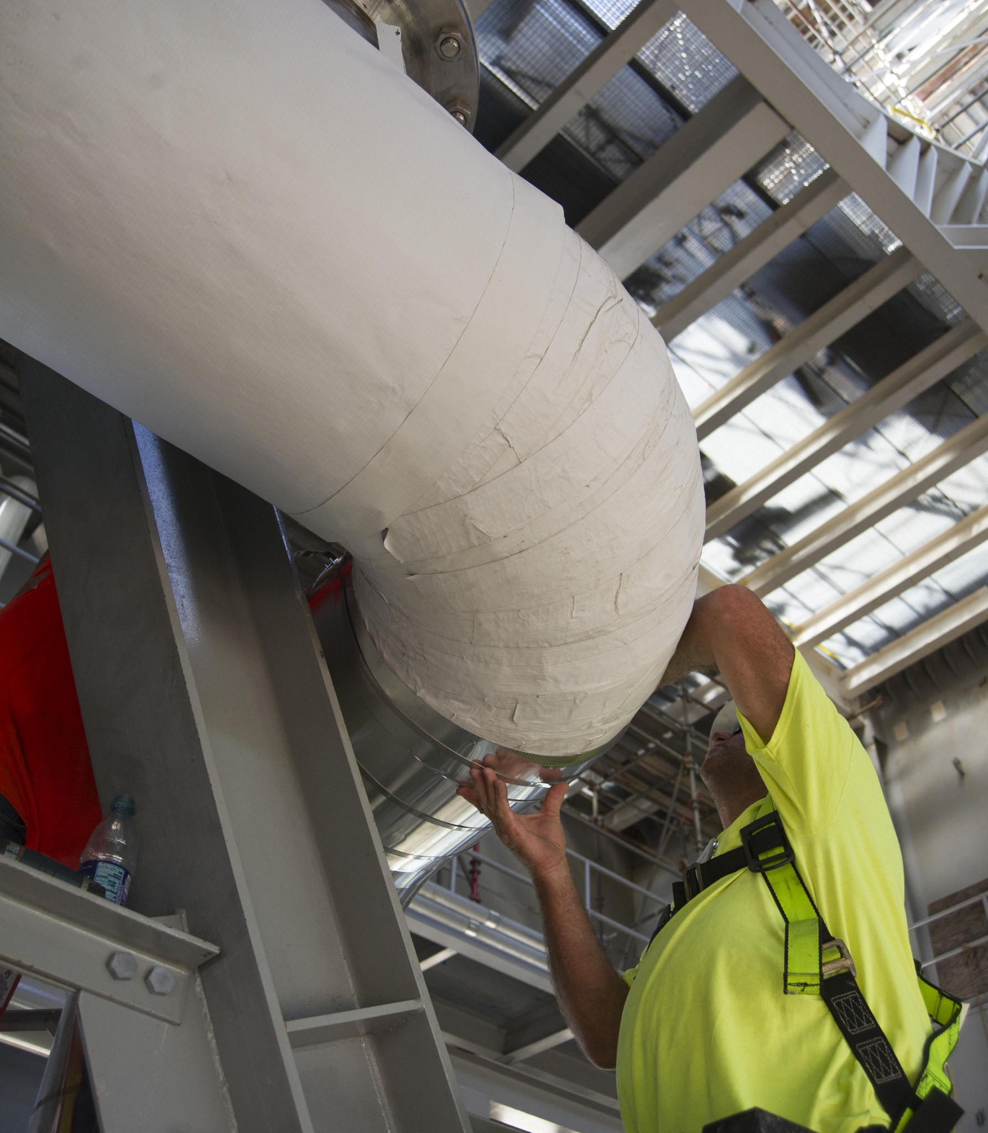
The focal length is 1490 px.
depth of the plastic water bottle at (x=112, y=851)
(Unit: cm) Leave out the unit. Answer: 276.9
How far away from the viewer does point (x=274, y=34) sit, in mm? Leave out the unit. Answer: 2471
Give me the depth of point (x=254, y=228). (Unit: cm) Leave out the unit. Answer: 246.6
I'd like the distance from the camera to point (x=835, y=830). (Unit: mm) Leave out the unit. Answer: 2986
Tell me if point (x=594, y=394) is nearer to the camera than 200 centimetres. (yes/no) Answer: No.
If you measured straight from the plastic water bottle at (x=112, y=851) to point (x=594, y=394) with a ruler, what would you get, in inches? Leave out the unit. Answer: 48.8
